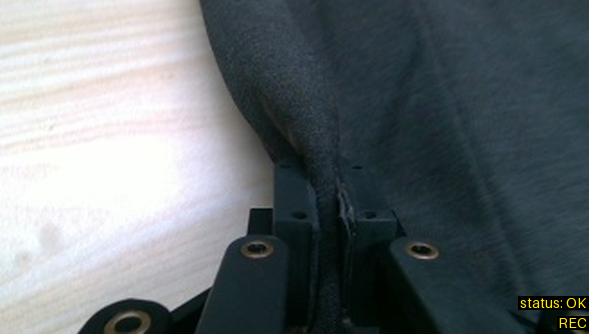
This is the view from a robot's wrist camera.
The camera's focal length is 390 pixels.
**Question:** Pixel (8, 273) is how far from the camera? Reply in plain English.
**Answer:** Maybe 4.2 inches.

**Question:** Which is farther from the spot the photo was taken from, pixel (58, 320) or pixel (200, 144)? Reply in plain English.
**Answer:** Pixel (200, 144) is the farther one.

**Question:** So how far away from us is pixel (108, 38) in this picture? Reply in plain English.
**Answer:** The camera is 6.0 inches from pixel (108, 38).

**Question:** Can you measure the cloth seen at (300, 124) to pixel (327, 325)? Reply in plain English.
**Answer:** About 1.9 inches.

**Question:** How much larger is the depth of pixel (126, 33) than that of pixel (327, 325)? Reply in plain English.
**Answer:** Roughly 2.7 inches farther from the camera.

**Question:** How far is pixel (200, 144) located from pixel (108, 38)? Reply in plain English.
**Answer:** ~2.4 inches

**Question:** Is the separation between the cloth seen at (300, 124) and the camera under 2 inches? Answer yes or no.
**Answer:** no

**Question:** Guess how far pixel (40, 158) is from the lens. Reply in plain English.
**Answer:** Pixel (40, 158) sits about 4.9 inches away.

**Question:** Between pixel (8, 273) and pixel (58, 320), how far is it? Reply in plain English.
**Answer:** Roughly 0.8 inches in a straight line.

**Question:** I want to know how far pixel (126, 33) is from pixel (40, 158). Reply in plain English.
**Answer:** That's roughly 2.4 inches.

